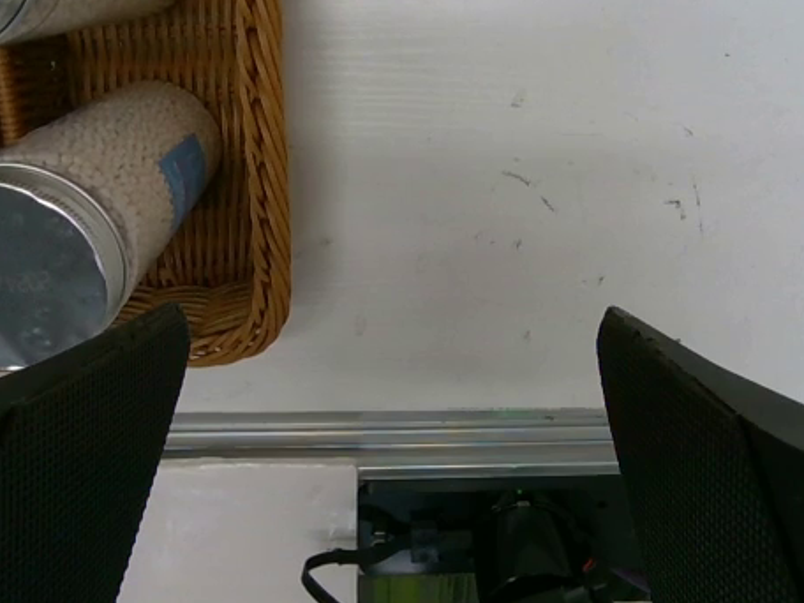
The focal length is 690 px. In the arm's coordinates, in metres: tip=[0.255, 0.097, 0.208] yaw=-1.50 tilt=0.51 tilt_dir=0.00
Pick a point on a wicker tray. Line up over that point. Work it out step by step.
Wicker tray: at (214, 46)
Going straight down, the gripper lands at: (392, 126)
Error right in the image ~ -0.080 m
Error up in the image ~ 0.038 m
Image right, in the arm's axes = (cos(yaw), sin(yaw)) = (cos(-1.50), sin(-1.50)) = (0.071, -0.997)
Image up, in the arm's axes = (-sin(yaw), cos(yaw)) = (0.997, 0.071)
Move = error right * image right + error up * image up = -0.080 * (0.071, -0.997) + 0.038 * (0.997, 0.071) = (0.032, 0.082) m
New position = tip + move = (0.255, 0.097) + (0.032, 0.082) = (0.287, 0.179) m
Distance to move = sqrt(0.032**2 + 0.082**2) = 0.088 m
Lined up before the move (within 0.02 m)? 0.088 >= 0.02, so no
